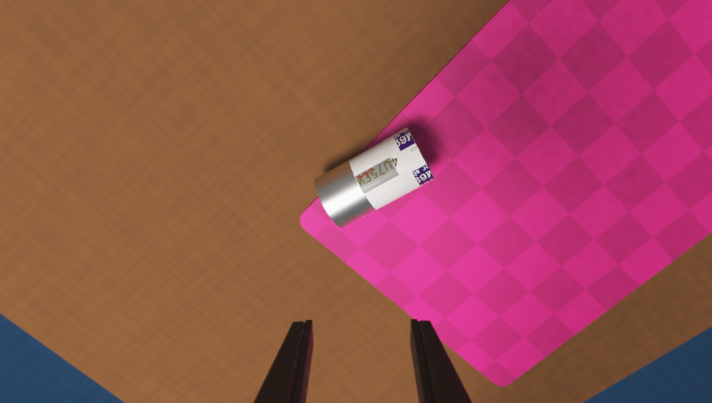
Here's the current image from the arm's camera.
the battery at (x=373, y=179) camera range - 0.25 meters
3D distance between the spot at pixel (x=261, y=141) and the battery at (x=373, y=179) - 0.07 meters
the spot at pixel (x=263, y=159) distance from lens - 0.28 meters
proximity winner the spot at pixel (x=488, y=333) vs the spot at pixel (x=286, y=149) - the spot at pixel (x=286, y=149)
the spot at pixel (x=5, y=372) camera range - 1.34 meters
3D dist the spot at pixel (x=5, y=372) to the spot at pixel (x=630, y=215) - 1.65 meters
